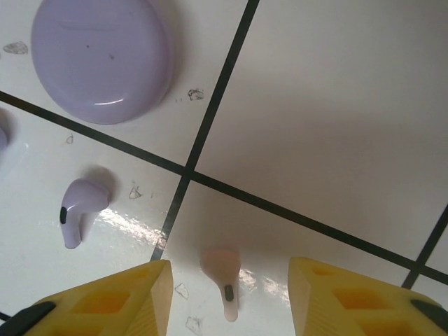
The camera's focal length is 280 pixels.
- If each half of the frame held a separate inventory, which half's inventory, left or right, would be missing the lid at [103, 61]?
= right
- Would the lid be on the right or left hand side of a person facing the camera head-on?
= right
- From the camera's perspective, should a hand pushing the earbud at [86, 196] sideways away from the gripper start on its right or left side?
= right
